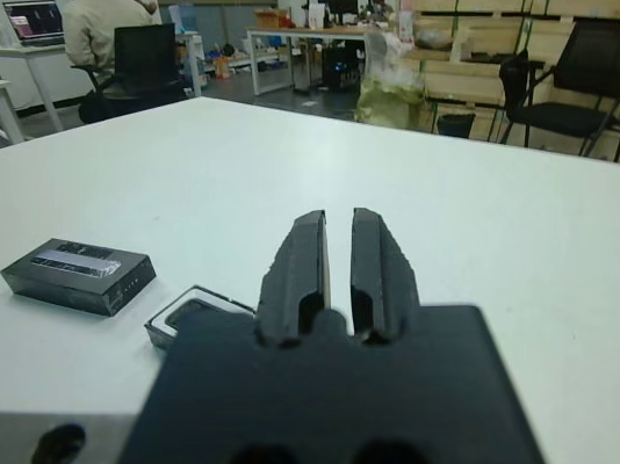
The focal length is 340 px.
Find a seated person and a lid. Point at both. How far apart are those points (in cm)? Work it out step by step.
Seated person: at (95, 22), depth ≈ 165.8 cm
Lid: at (78, 275), depth ≈ 28.7 cm
Difference in the image plane ≈ 144.2 cm
Depth difference = 165.8 − 28.7 = 137.1 cm
Distance = √(difference in the image plane² + depth difference²) = √(144.2² + 137.1²) = 199.0 cm
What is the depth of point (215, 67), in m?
4.15
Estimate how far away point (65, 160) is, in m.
0.56
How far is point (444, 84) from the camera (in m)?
2.54
